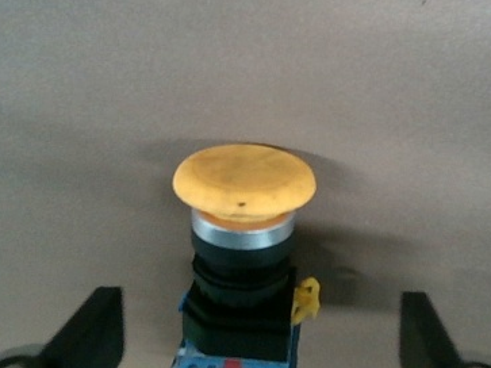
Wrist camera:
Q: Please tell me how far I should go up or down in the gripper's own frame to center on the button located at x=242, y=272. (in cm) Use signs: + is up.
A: 2.4
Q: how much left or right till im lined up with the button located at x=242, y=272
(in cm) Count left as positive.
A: 0.4
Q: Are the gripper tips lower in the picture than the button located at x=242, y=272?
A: yes
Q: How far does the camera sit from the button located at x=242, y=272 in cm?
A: 14.3
